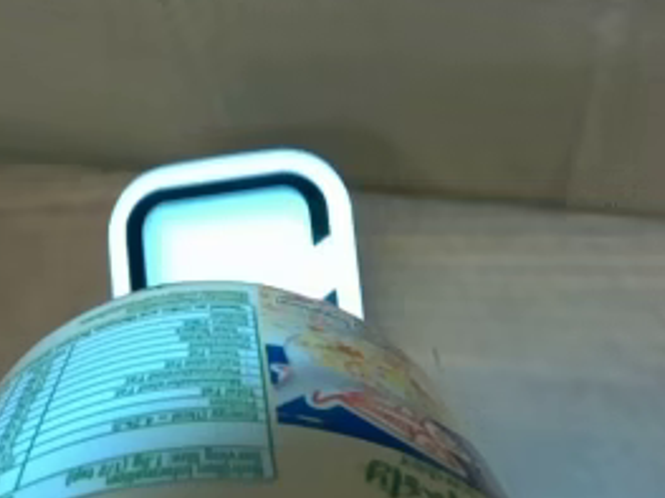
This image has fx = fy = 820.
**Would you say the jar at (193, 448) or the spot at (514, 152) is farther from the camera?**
spot at (514, 152)

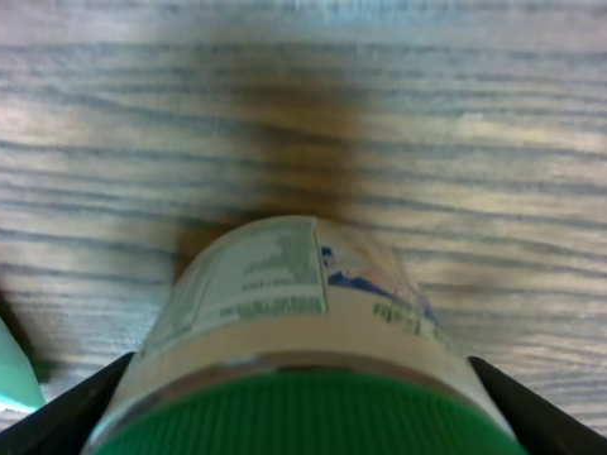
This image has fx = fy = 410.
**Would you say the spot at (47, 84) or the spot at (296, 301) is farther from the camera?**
spot at (47, 84)

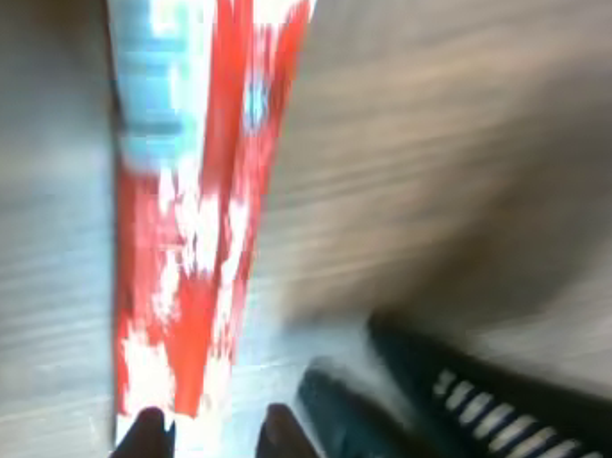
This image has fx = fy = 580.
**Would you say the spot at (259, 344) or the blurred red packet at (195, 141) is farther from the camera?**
spot at (259, 344)

